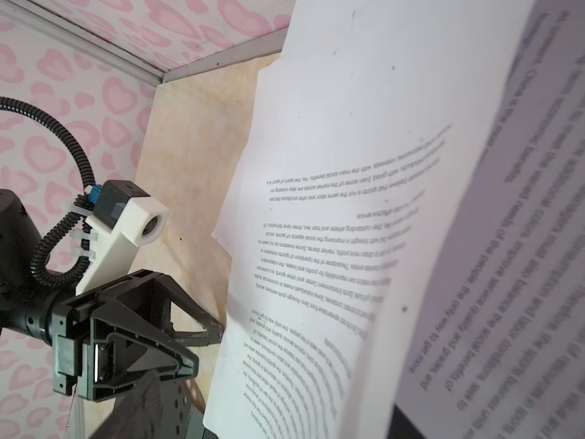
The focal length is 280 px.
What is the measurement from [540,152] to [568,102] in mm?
17

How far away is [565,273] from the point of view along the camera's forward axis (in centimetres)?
10.4

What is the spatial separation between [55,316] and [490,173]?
255 mm

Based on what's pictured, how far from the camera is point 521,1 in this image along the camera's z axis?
0.127 meters

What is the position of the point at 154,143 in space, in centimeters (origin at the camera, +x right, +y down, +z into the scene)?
(-25.9, -13.3, 49.1)

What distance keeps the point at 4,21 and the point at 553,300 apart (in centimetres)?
76.4

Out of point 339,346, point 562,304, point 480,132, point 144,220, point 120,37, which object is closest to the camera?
point 562,304

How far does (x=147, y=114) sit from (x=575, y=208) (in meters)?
0.712

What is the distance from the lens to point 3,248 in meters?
0.174

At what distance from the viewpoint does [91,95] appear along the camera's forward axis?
1.769ft

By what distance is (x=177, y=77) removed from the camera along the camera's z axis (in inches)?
19.59

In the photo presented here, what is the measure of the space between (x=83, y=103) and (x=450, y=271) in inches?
27.46

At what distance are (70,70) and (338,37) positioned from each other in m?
0.592

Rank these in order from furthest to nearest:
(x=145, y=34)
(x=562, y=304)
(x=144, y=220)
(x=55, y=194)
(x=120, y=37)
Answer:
1. (x=55, y=194)
2. (x=120, y=37)
3. (x=145, y=34)
4. (x=144, y=220)
5. (x=562, y=304)

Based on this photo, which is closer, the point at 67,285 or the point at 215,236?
the point at 67,285

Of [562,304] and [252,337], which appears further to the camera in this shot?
[252,337]

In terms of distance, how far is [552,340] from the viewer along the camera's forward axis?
0.103 m

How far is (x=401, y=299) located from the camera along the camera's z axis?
0.452ft

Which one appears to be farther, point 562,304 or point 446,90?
point 446,90

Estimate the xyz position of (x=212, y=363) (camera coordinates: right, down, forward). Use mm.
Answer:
(-73, 122, 240)

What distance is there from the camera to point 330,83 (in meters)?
0.195

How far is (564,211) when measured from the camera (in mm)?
107

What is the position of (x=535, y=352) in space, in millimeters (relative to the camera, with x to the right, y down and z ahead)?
(80, 42, 105)
